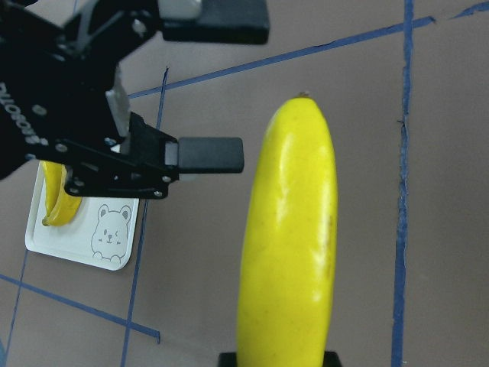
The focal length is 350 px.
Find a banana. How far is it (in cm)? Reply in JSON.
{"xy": [289, 244], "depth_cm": 12.3}
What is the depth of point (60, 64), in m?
0.151
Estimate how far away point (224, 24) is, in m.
0.152
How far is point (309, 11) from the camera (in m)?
0.467
